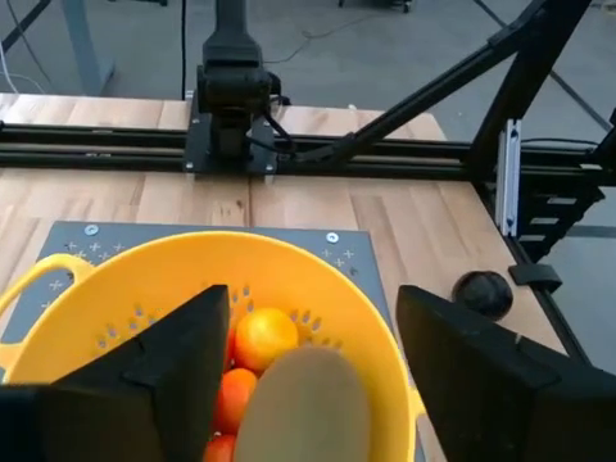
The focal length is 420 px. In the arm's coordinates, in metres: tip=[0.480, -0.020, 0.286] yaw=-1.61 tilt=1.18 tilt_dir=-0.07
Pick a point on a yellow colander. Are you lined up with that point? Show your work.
Yellow colander: at (127, 290)
Spot straight below the gripper: (290, 421)
Offset right in the image ≈ -0.075 m
Offset up in the image ≈ 0.057 m
Image right, in the arm's axes = (cos(yaw), sin(yaw)) = (cos(-1.61), sin(-1.61)) = (-0.039, -0.999)
Image up, in the arm's axes = (-sin(yaw), cos(yaw)) = (0.999, -0.039)
Move = offset right × image right + offset up × image up = -0.075 × (-0.039, -0.999) + 0.057 × (0.999, -0.039) = (0.060, 0.073) m
New position = tip + move = (0.480, -0.020) + (0.060, 0.073) = (0.540, 0.053) m
Distance to move = √(0.060² + 0.073²) = 0.094 m
Lined up (within 0.02 m)? 0.094 ≥ 0.02, so no
